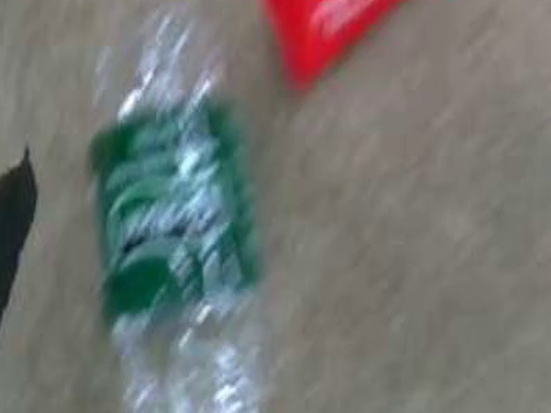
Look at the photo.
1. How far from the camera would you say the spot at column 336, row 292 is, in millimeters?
That's 251 millimeters.
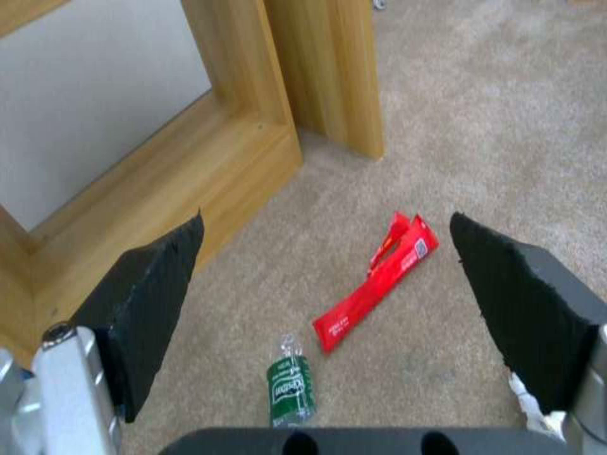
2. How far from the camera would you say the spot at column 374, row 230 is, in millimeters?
That's 551 millimeters.
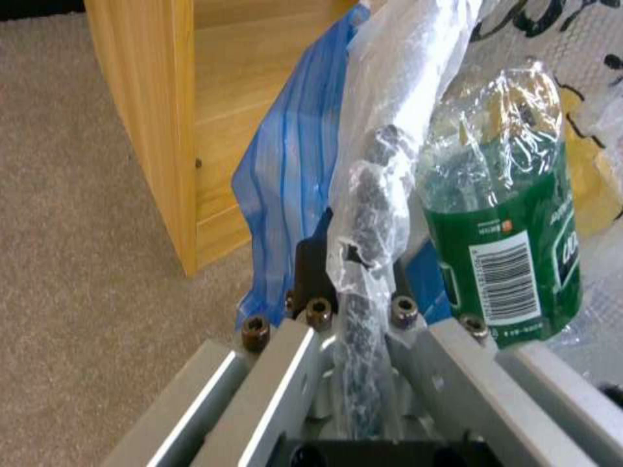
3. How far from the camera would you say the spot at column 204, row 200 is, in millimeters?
That's 397 millimeters.
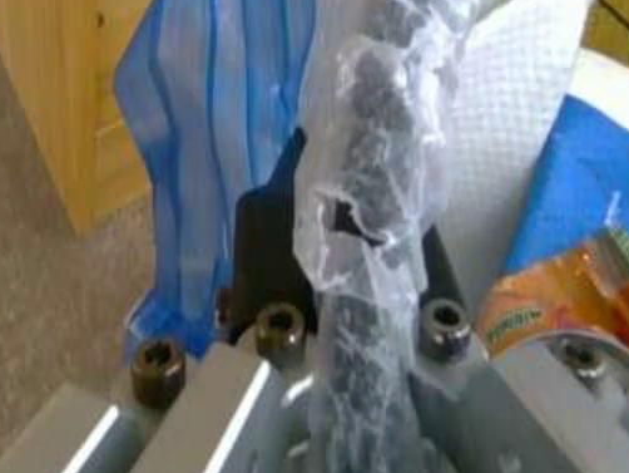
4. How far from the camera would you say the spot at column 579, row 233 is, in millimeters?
That's 179 millimeters.
